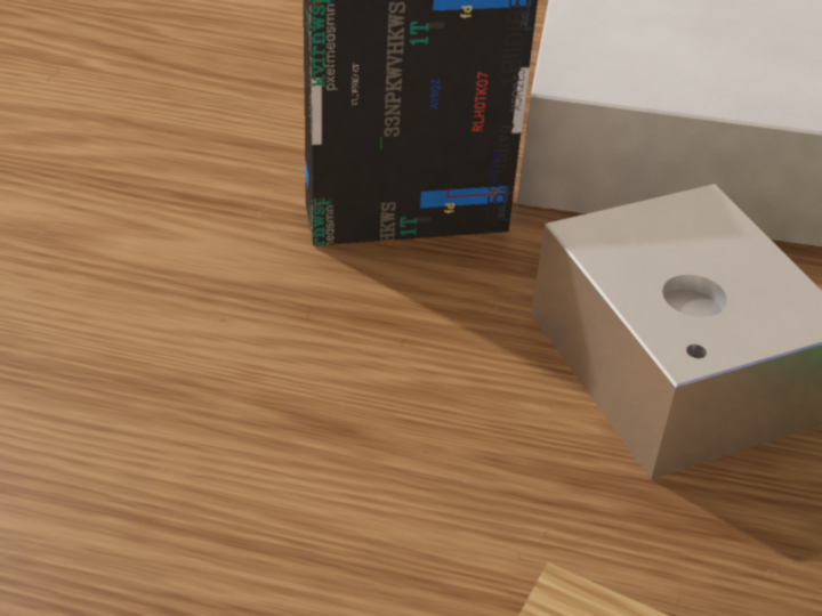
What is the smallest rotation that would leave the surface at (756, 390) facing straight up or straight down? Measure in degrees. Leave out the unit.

90

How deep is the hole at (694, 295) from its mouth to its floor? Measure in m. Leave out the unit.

0.005

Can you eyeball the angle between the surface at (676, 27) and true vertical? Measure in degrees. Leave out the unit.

90

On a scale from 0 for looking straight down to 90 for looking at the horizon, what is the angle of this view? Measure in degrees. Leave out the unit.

48

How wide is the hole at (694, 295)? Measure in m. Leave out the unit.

0.017

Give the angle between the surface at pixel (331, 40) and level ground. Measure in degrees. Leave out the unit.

90

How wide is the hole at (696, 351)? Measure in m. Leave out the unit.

0.005

